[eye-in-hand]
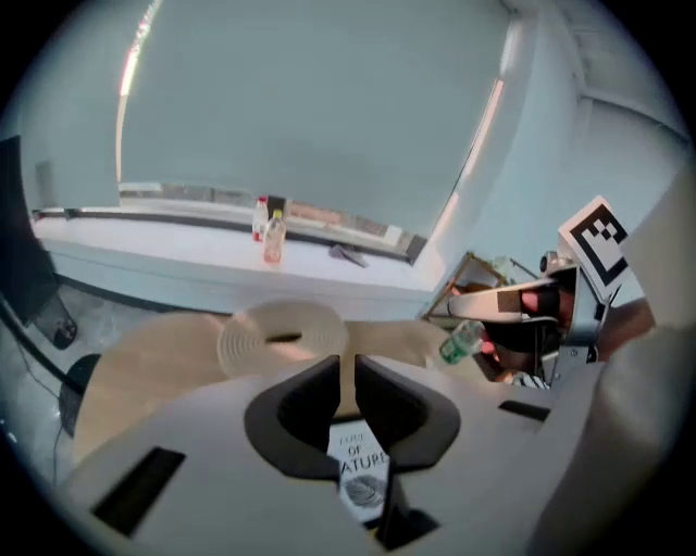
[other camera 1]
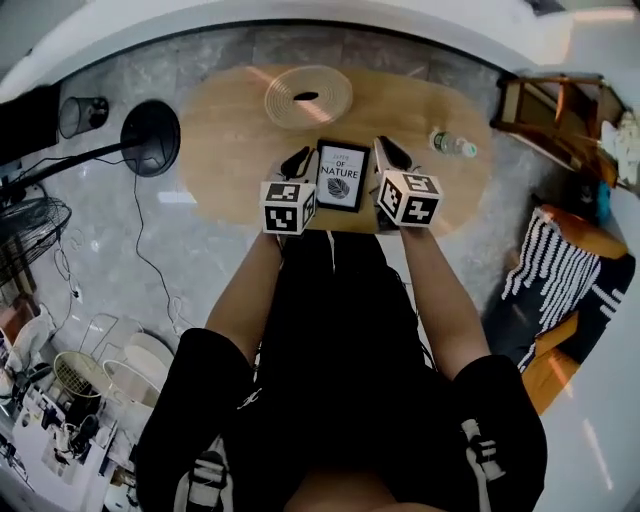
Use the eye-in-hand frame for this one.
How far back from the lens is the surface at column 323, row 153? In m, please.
0.637

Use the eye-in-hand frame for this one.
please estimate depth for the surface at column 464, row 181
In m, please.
0.849

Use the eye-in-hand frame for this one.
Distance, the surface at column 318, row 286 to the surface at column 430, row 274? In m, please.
0.804

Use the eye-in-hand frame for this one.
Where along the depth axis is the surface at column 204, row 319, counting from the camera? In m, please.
0.301

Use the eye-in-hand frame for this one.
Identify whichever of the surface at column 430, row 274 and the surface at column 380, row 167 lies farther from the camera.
surface at column 430, row 274

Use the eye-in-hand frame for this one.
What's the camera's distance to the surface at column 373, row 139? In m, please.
0.642

